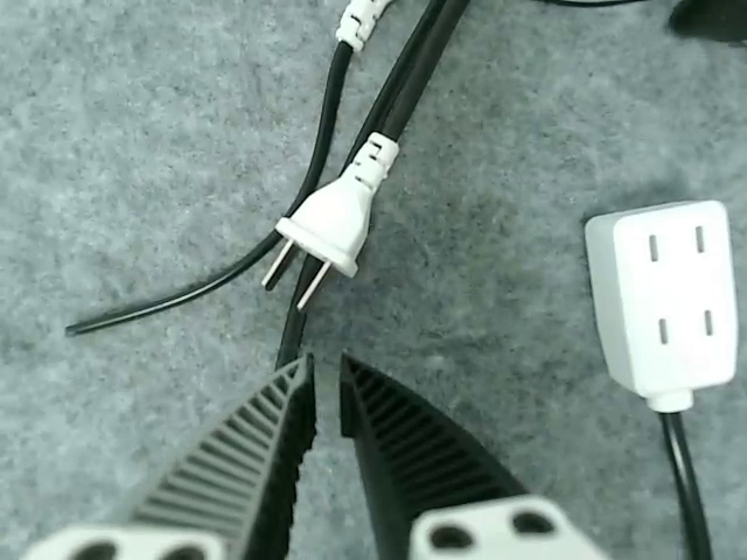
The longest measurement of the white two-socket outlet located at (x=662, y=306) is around 42 mm.
